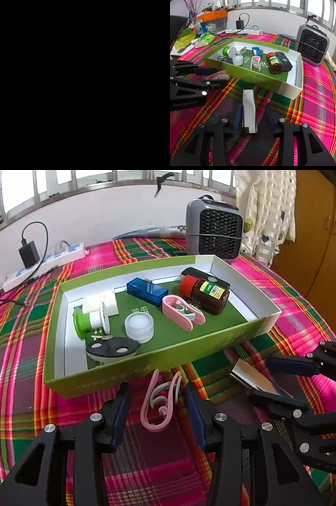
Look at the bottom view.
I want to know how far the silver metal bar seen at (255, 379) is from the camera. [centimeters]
12.1 cm
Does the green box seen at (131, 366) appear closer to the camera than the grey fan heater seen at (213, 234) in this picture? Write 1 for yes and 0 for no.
1
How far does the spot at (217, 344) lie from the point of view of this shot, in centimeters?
13.5 cm
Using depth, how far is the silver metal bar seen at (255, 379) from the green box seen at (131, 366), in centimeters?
10.5 cm
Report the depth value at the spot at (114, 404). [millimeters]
86 mm
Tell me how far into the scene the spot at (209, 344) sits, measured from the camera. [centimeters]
13.0 cm
